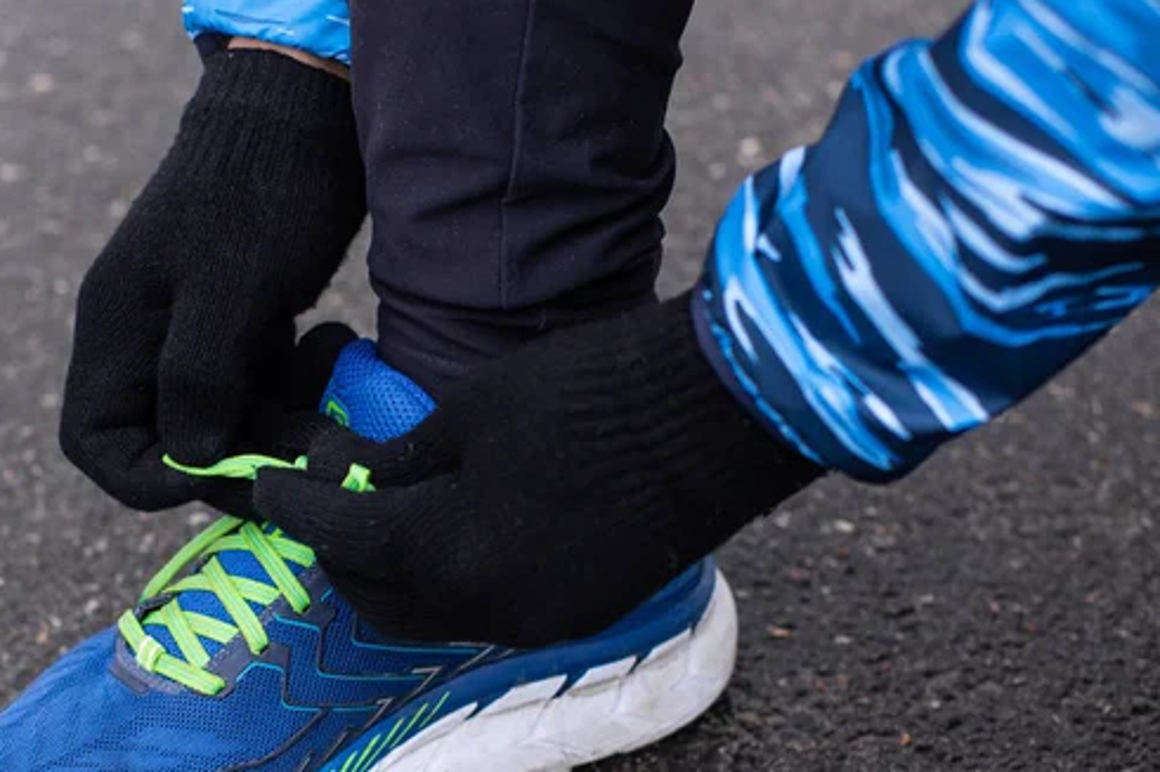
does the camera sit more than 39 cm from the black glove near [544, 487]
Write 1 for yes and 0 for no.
1

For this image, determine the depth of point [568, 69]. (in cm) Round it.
79 cm

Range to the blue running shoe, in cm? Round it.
88 cm

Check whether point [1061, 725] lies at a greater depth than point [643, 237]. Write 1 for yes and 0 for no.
1

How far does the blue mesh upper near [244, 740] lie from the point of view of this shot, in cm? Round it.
88 cm

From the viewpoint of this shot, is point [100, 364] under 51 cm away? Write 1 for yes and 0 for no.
0

